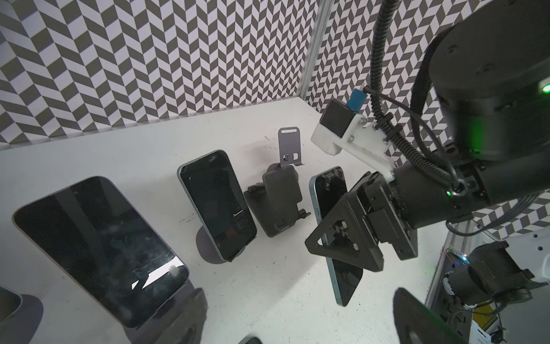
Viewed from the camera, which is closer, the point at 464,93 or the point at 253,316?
the point at 464,93

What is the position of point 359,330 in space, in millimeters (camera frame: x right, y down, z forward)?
(106, 222, 322)

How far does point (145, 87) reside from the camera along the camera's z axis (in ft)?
1.50

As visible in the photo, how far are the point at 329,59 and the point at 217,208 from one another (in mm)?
714

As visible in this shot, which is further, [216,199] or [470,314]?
[470,314]

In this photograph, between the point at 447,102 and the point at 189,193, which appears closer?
the point at 447,102

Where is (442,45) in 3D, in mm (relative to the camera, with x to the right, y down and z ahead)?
(85, -78, 112)

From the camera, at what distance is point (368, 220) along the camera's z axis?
0.536 feet

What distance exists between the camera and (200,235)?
0.34 meters

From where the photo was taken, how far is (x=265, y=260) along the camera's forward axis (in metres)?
0.35

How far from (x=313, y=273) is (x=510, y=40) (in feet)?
1.16

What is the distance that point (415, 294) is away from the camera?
393 mm

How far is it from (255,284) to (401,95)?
25.86 inches

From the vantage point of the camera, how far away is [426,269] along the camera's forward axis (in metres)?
0.44

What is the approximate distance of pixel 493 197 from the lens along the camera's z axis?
138 millimetres

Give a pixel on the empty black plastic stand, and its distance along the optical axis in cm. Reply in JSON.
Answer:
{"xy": [276, 202], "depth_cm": 34.4}

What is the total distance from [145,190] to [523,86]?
1.600 ft

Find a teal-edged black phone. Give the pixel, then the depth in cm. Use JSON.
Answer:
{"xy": [328, 191], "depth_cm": 21.7}

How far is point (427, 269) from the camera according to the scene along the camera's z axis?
44.1 centimetres
